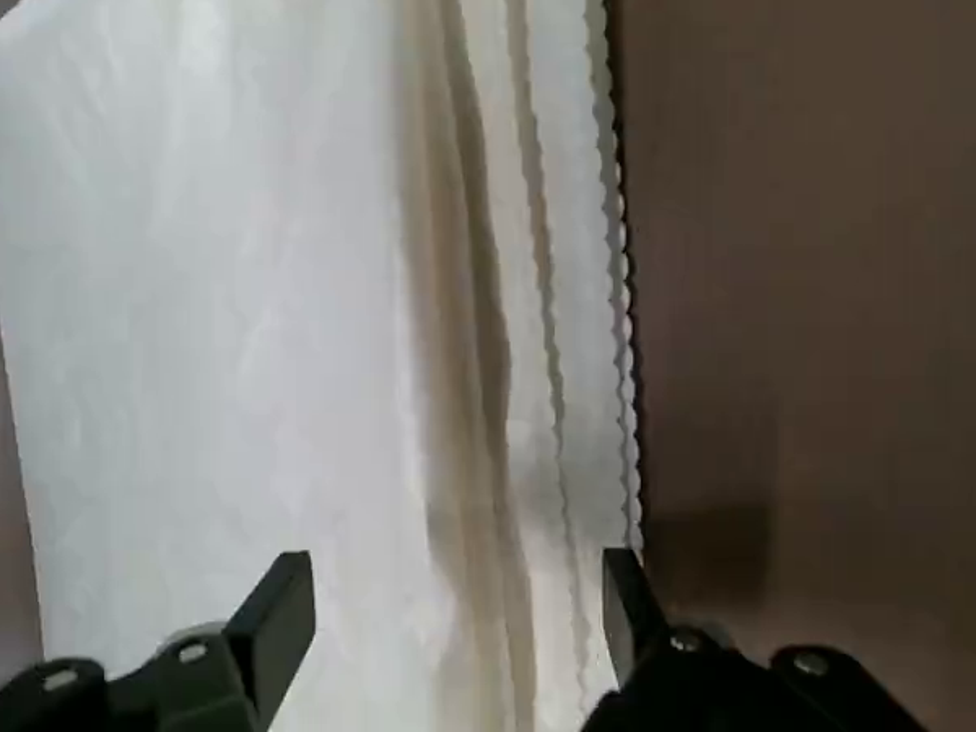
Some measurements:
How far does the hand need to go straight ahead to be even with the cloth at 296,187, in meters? About 0.05 m
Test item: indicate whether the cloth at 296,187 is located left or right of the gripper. Left
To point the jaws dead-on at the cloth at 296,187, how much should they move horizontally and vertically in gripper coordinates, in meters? 0.05 m left / 0.10 m up
